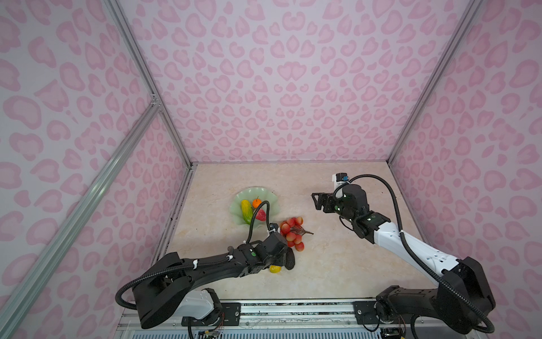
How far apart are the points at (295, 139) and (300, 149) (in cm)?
8.4
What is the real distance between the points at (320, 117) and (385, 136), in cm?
38.8
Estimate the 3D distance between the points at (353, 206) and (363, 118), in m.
0.619
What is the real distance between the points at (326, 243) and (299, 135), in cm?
56.7
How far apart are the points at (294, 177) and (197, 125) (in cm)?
57.8
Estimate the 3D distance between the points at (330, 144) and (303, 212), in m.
0.424
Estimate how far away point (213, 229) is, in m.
0.968
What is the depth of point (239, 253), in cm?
59.8
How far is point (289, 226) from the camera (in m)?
0.888
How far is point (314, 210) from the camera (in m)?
1.029
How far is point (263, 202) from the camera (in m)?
0.682
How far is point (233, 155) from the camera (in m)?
1.237
